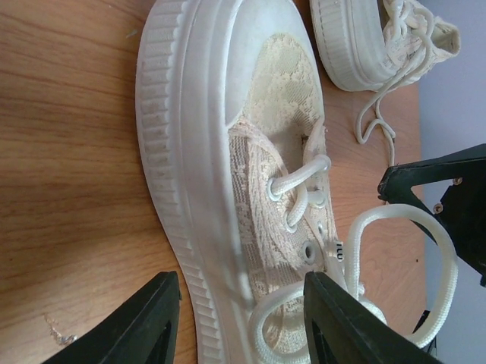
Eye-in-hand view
If the robot picked up the shoe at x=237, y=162, would it need to carry it left or right to reach the ribbed sole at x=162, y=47? left
Looking at the frame, which way is the shoe from the ribbed sole, up or down? down
